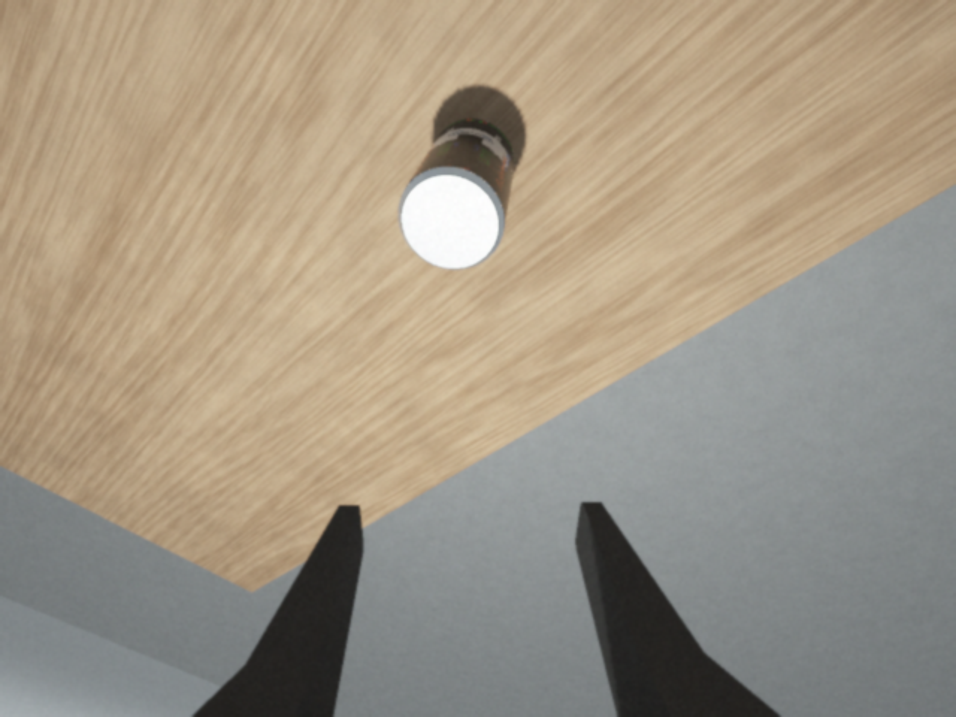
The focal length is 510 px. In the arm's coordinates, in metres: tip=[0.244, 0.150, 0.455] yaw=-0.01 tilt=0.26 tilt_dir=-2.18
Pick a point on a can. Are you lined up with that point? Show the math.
Can: pixel (459, 196)
Where the gripper would land: (530, 98)
Gap right in the picture ≈ -0.035 m
Gap up in the picture ≈ -0.029 m
Picture right, in the arm's axes = (cos(yaw), sin(yaw)) = (cos(-0.01), sin(-0.01)) = (1.000, -0.010)
Picture up, in the arm's axes = (-sin(yaw), cos(yaw)) = (0.010, 1.000)
Move = gap right × picture right + gap up × picture up = -0.035 × (1.000, -0.010) + (-0.029) × (0.010, 1.000) = (-0.035, -0.029) m
Target = tip + move = (0.244, 0.150) + (-0.035, -0.029) = (0.209, 0.121) m
Distance to move = √((-0.035)² + (-0.029)²) = 0.045 m
Lined up (within 0.02 m)? 0.045 ≥ 0.02, so no
